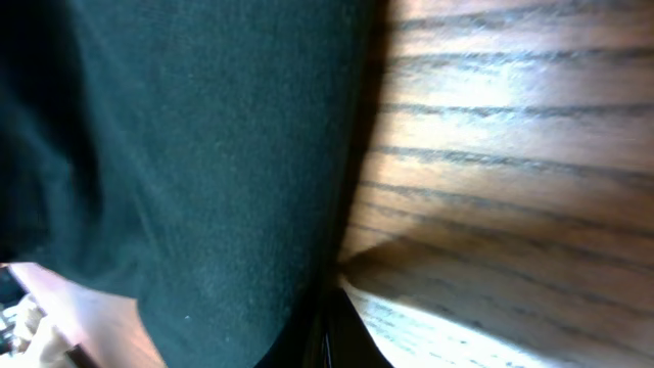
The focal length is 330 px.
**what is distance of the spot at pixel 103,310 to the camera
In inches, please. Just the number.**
12.6

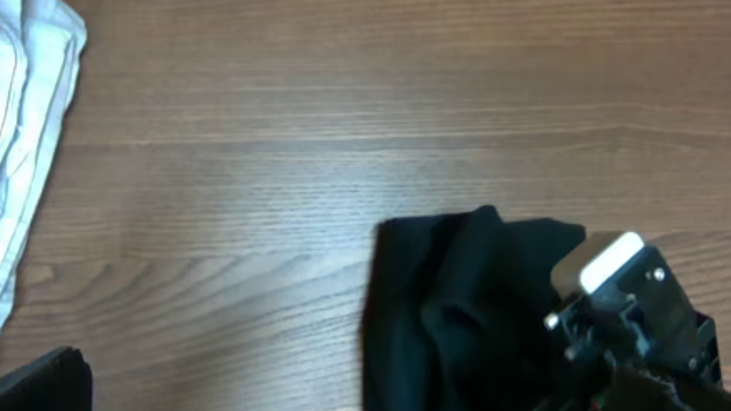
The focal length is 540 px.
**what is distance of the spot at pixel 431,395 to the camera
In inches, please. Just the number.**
16.6

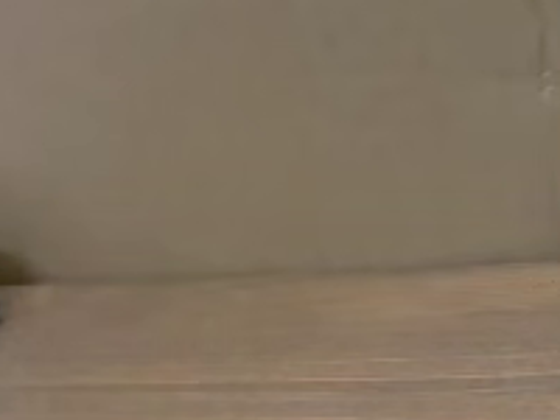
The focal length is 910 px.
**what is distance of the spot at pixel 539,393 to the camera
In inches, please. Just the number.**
18.3

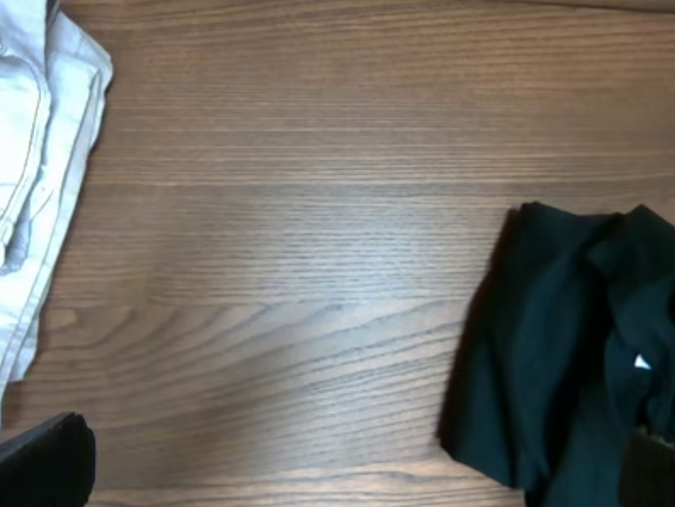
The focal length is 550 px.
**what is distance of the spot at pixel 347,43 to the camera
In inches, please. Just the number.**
17.6

